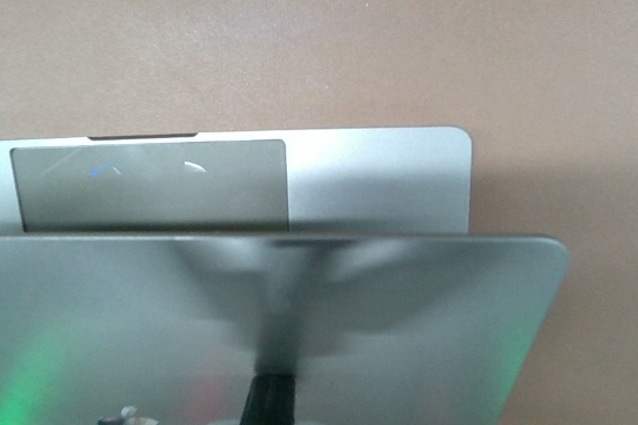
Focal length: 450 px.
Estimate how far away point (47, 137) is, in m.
0.223
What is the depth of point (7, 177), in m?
0.223
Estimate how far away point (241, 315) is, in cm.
14.3
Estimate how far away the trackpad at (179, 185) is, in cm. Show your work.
Actual size ≈ 13.6 cm
Edges: (16, 185), (286, 185)
Apparent size = 286 − 16 = 270 px
Distance from the camera = focal length × actual size / apparent size = 450 × 13.6 / 270 = 22.7 cm
